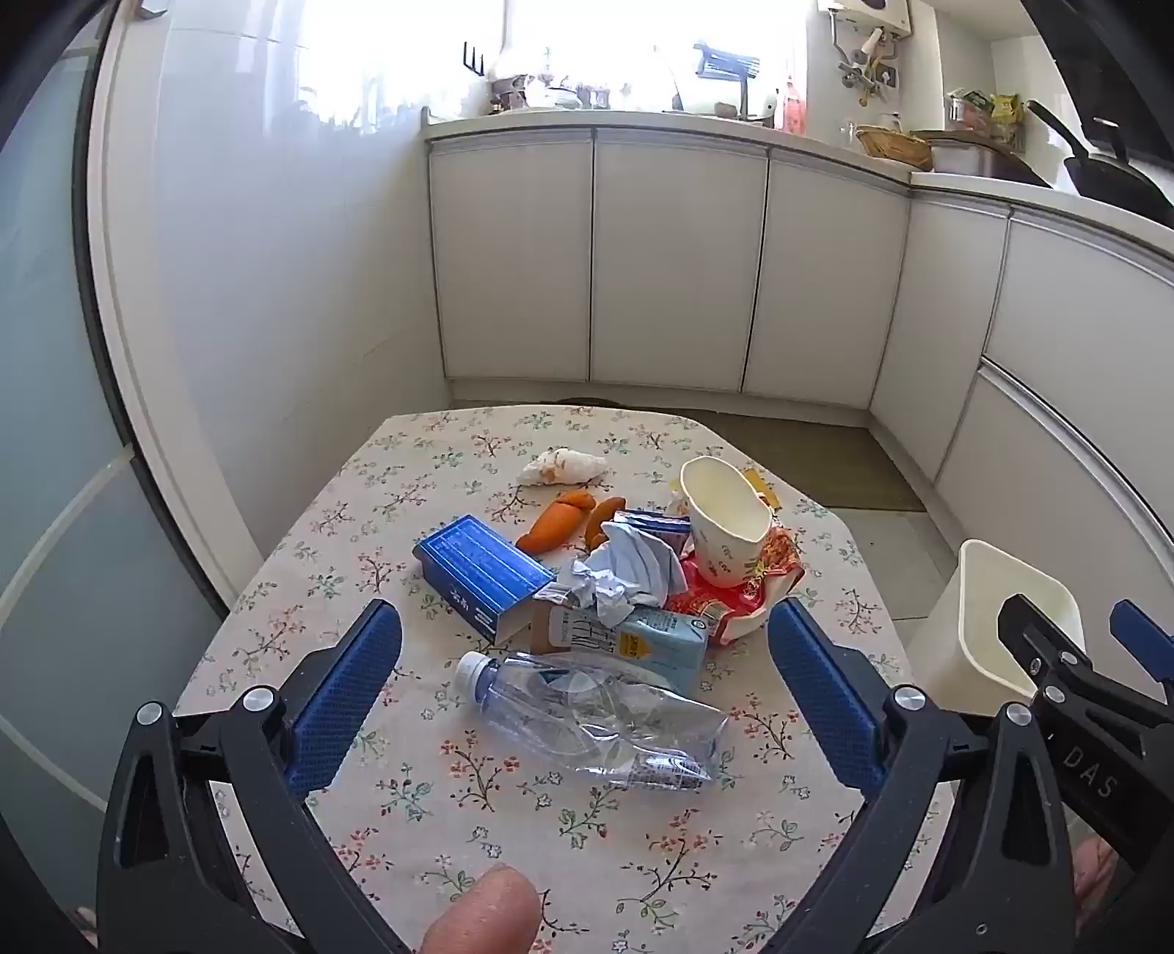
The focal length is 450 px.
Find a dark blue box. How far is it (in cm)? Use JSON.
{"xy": [483, 574], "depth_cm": 33.6}
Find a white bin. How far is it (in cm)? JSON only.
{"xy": [943, 667], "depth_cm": 31.5}
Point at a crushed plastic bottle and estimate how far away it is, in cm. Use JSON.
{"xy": [585, 710], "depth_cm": 25.8}
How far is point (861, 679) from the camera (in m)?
0.071
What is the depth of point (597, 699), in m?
0.265
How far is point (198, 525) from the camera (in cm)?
30.5
